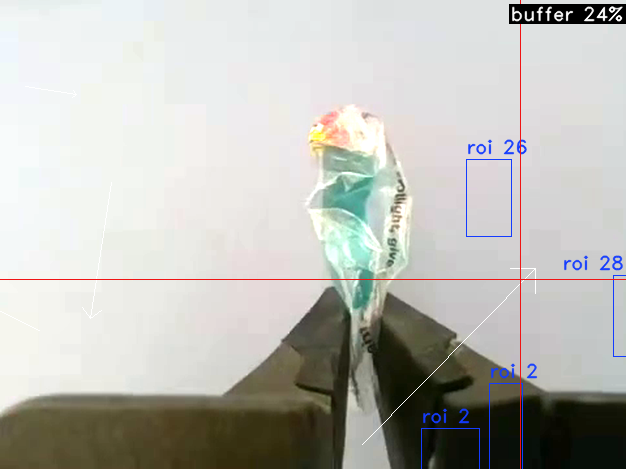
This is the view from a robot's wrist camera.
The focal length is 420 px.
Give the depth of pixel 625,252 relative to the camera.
around 133 mm

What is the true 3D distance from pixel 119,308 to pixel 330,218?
around 96 mm

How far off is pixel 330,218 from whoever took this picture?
around 96 mm

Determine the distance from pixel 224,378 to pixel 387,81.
around 123 mm

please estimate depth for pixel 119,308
around 151 mm

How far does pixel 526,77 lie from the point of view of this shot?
around 155 mm

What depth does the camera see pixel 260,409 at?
around 35 mm

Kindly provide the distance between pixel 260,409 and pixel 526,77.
around 162 mm

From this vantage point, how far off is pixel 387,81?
around 162 mm

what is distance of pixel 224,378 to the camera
around 139 mm

